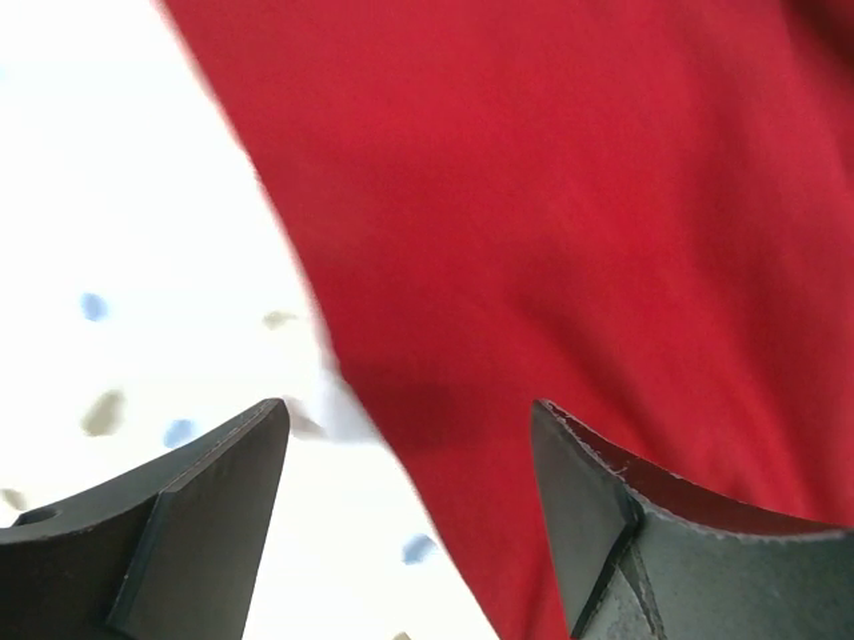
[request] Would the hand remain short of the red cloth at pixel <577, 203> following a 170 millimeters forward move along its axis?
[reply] No
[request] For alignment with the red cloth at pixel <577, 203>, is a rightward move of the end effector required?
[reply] Yes
